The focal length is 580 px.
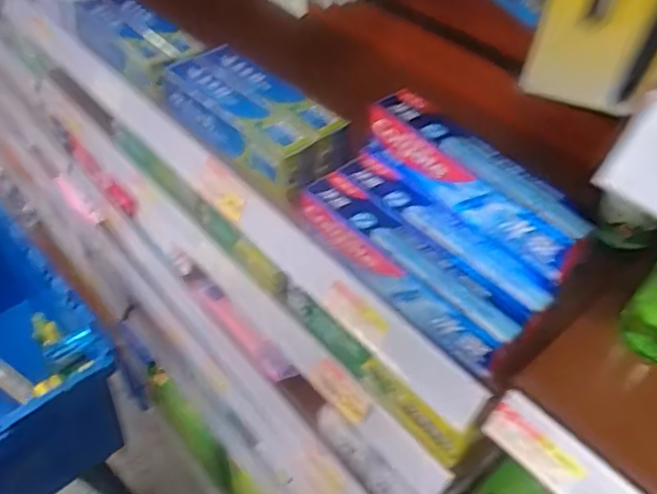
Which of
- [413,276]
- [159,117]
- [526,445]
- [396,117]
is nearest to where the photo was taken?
[526,445]

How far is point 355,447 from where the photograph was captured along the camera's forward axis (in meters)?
0.684

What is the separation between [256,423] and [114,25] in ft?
2.553

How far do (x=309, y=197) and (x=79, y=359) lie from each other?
0.865m

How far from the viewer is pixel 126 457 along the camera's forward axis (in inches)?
71.17

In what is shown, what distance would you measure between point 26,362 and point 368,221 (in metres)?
1.073

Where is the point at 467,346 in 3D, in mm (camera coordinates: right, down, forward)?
(99, 71, 414)

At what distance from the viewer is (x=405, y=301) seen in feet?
1.464

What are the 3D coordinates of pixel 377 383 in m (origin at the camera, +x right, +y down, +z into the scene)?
(0.048, 0.133, 0.567)

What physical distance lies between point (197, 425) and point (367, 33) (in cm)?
112.9

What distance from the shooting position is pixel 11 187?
2.105 metres

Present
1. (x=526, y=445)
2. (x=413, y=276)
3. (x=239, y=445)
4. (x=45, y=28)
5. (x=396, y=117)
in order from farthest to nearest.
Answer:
1. (x=239, y=445)
2. (x=45, y=28)
3. (x=396, y=117)
4. (x=413, y=276)
5. (x=526, y=445)

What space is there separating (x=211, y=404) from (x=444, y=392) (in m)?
0.936

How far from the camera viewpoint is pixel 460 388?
16.95 inches

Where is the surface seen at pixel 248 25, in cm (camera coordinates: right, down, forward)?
(-12.9, -35.9, 94.3)

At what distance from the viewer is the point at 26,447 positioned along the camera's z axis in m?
1.031

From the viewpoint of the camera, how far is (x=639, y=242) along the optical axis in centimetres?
49.2

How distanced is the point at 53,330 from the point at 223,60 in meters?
0.876

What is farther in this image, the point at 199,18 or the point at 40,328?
the point at 40,328

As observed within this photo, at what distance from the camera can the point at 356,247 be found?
466 mm

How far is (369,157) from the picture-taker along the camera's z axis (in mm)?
521

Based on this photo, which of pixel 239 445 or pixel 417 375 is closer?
pixel 417 375

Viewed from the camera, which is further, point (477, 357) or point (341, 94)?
point (341, 94)
